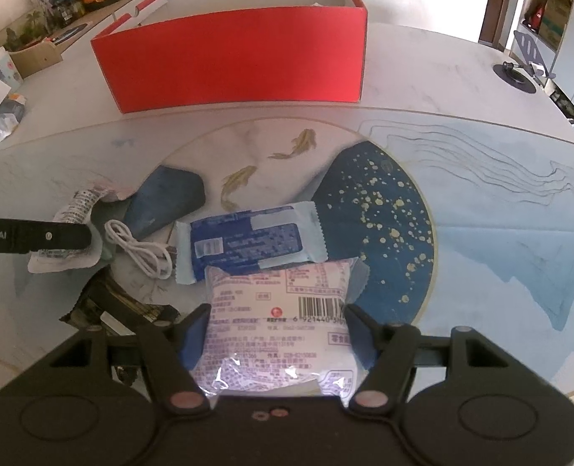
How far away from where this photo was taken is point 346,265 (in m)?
0.144

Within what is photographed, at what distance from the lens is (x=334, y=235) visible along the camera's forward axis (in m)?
0.219

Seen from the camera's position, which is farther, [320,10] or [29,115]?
[29,115]

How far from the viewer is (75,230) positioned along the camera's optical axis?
0.586 ft

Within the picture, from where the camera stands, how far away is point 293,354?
4.44 inches

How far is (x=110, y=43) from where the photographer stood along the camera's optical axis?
23.9 centimetres

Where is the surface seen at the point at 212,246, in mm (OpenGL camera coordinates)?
(-49, -9, -202)

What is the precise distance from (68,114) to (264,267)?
39.6 centimetres

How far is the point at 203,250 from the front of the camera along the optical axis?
0.660 feet

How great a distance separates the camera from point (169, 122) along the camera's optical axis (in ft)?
1.002

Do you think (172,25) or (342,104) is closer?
(172,25)

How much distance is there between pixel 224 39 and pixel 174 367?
10.98 inches

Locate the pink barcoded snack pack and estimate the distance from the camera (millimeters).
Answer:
[278,319], 120 millimeters

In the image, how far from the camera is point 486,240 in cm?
21.0

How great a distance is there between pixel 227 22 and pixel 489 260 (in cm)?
29.4

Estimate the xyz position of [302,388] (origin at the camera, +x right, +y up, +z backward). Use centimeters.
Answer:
(0.6, -6.0, -11.0)

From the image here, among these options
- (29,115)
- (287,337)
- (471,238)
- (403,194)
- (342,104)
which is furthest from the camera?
(29,115)

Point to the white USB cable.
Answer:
[140, 248]

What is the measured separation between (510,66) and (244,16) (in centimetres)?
44.0
